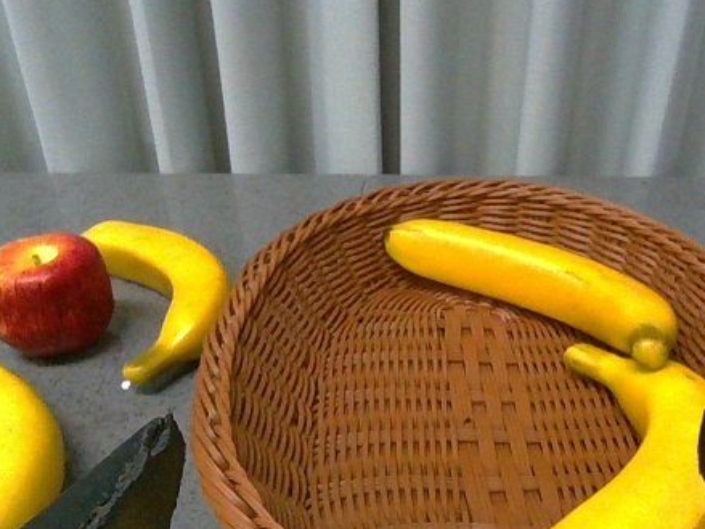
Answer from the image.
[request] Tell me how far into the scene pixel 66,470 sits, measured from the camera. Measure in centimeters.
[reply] 30.5 centimeters
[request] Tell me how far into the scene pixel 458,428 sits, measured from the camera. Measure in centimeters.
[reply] 30.9 centimeters
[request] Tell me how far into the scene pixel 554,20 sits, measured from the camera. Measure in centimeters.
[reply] 57.5 centimeters
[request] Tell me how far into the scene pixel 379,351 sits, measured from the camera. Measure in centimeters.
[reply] 36.2 centimeters
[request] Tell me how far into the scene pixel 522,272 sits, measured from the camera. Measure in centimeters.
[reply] 36.9 centimeters
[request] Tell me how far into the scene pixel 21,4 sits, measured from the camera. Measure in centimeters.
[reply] 60.4 centimeters
